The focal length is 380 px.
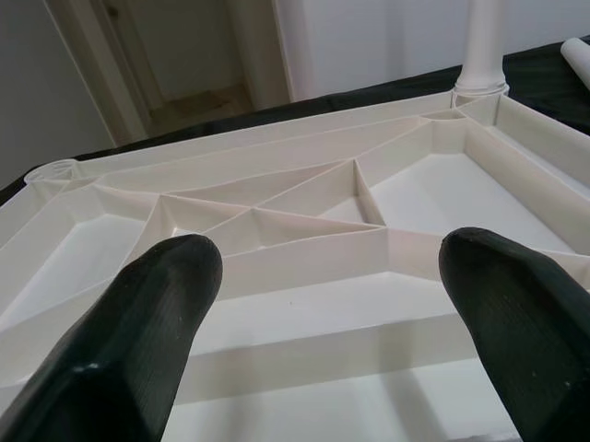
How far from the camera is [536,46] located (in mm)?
588

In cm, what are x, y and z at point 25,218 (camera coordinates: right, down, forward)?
(-24.5, 0.0, 33.0)

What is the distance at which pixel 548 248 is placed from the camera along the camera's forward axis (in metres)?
0.213

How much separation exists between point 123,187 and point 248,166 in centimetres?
11.9

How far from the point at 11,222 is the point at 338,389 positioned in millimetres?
320

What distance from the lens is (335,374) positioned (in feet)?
0.525

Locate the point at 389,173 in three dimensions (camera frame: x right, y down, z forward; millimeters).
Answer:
(74, -38, 309)

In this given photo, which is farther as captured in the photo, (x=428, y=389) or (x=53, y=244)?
(x=53, y=244)

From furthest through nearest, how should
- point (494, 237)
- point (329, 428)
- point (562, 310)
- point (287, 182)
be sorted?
point (287, 182) > point (329, 428) > point (494, 237) > point (562, 310)

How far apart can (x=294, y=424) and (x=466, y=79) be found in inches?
14.15

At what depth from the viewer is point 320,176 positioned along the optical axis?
0.905 feet

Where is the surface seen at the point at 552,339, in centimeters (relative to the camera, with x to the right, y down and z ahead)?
(4.1, 2.0, 6.1)

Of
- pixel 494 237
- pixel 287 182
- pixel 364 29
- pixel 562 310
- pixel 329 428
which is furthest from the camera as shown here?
pixel 364 29

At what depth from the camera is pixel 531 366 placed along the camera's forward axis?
66 millimetres

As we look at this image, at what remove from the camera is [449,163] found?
322 mm

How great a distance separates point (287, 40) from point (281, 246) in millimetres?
587

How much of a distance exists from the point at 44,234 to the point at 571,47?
2.283ft

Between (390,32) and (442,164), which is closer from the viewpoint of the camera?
(442,164)

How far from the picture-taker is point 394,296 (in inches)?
8.01

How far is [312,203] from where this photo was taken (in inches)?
10.68

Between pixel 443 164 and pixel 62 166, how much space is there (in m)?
0.380

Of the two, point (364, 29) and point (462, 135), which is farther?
point (364, 29)

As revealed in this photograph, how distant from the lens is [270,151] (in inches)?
13.27
